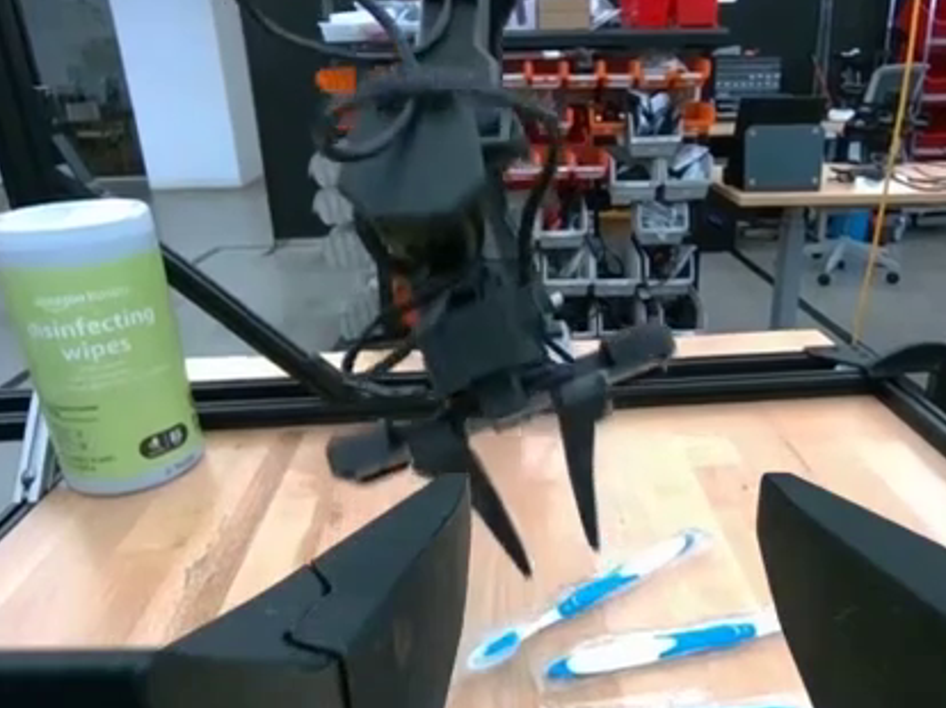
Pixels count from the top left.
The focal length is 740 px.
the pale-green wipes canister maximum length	22.1 cm
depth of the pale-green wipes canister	52.0 cm
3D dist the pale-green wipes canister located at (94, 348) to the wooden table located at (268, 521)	17.5 cm
